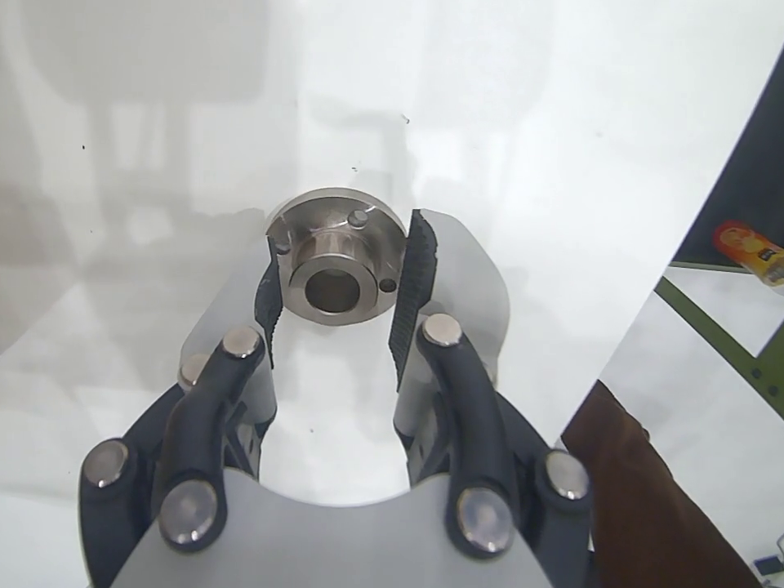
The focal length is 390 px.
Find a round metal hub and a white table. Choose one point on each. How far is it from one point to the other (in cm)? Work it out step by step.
Round metal hub: pixel (334, 279), depth ≈ 12.6 cm
White table: pixel (410, 34), depth ≈ 11.0 cm
Gap across the image ≈ 7.5 cm
Depth gap = 12.6 - 11.0 = 1.6 cm
Straight-line distance = √(gap across the image² + depth gap²) = √(7.5² + 1.6²) = 7.7 cm
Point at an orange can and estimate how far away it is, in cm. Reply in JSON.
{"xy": [755, 251], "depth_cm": 58.7}
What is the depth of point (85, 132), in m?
0.130
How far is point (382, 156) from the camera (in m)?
0.129
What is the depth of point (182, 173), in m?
0.136
